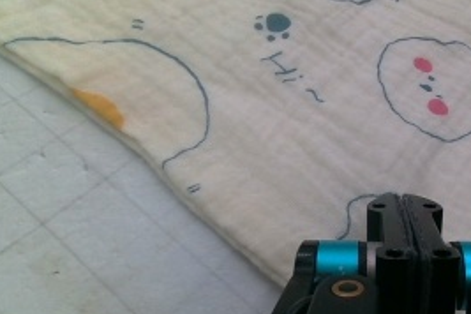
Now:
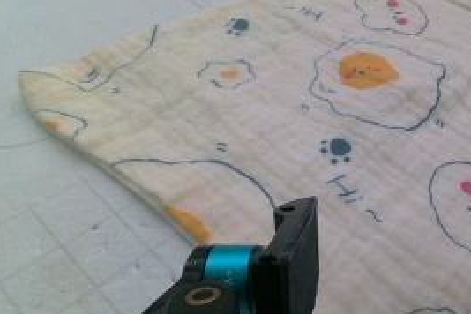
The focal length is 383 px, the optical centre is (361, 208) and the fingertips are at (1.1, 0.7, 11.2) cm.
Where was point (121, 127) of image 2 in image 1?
[15, 4]
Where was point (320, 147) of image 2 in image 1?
[254, 22]
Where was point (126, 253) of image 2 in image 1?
[28, 141]
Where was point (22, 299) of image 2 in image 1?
out of view
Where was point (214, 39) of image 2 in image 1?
out of view
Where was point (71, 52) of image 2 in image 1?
out of view
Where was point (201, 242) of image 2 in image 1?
[116, 127]
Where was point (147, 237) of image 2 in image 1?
[53, 124]
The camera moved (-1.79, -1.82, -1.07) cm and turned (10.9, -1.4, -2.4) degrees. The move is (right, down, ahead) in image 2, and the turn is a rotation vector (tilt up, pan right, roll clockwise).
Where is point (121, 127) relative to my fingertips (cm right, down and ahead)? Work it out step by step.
In image 1: (15, 4)
Lens distortion: small
Without the rotation = (15, 4) rotated by (-10.9, 1.4, 2.4) degrees = (64, 81)
Parallax in x = 64 - 121 = -57 px
Pixels from centre = 64 - 361 = -297 px
Depth = (focal length * move right - pixels from centre * move ahead) / parallax = (383 * (-1.79) - (-297) * (-1.07)) / (-57) = (-685.57 - 317.79) / (-57) = -1003.36 / (-57) = 17.6 cm
Right of the camera = (x - centre x) * depth / focal length = (121 - 361) * 17.6 / 383 = -11.0 cm
Down from the camera = (y - centre y) * depth / focal length = (127 - 208) * 17.6 / 383 = -3.7 cm
From the fingertips = (right, down, depth) - fingertips = (-11.0, -3.7, 17.6) - (1.1, 0.7, 11.2) = (-12.1, -4.4, 6.4) cm
If I closed now, would that point be between the fingertips? no
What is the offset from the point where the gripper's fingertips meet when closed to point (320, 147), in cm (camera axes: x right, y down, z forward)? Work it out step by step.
In image 1: (254, 22)
Lens distortion: small
Without the rotation = (254, 22) rotated by (-10.9, 1.4, 2.4) degrees = (277, 102)
Parallax in y = 102 - 147 = -45 px
Pixels from centre = 102 - 208 = -106 px
Depth = (focal length * move down - pixels from centre * move ahead) / parallax = (383 * (-1.82) - (-106) * (-1.07)) / (-45) = (-697.06 - 113.42) / (-45) = -810.48 / (-45) = 18.0 cm
Right of the camera = (x - centre x) * depth / focal length = (320 - 361) * 18.0 / 383 = -1.9 cm
Down from the camera = (y - centre y) * depth / focal length = (147 - 208) * 18.0 / 383 = -2.9 cm
From the fingertips = (right, down, depth) - fingertips = (-1.9, -2.9, 18.0) - (1.1, 0.7, 11.2) = (-3.0, -3.6, 6.8) cm
If I closed now, would that point be between the fingertips? no
